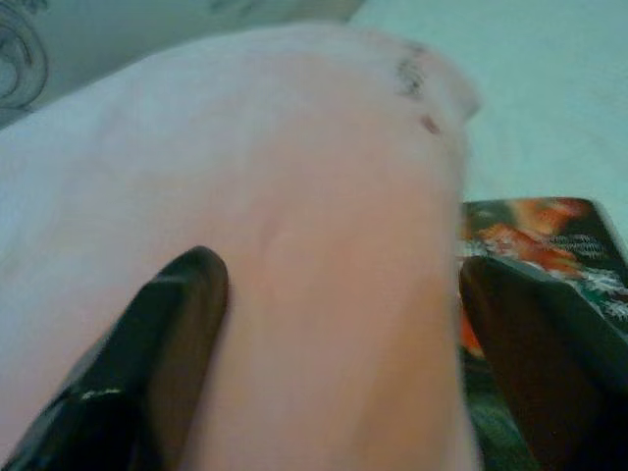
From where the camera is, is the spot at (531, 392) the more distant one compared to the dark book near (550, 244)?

No.

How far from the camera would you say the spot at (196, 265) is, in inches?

3.5 in.

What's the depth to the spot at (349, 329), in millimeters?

101 mm.

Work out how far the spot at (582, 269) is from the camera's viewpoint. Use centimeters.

22.5 cm.

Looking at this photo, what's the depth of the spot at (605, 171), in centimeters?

32.3 cm.

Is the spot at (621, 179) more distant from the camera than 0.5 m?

No.

